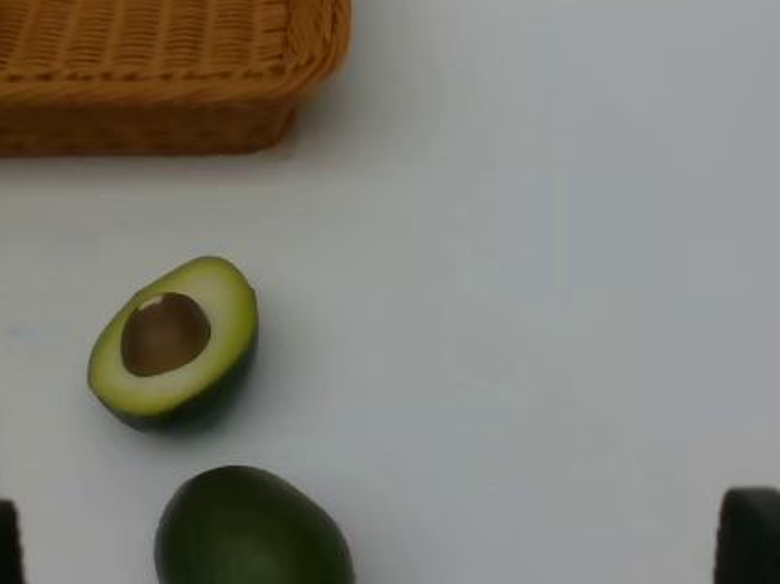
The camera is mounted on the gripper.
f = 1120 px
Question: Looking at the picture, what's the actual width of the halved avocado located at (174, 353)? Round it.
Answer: Maybe 3 inches.

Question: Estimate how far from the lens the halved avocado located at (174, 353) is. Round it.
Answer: 17 inches from the camera.

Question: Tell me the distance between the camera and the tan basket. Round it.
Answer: It's roughly 25 inches from the lens.

